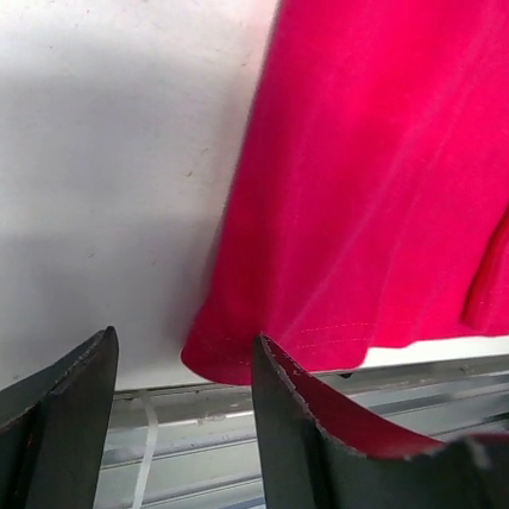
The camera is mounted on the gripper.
- From the tips of the fingers, how far is it to the red cloth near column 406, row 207? Round it.
- About 11 centimetres
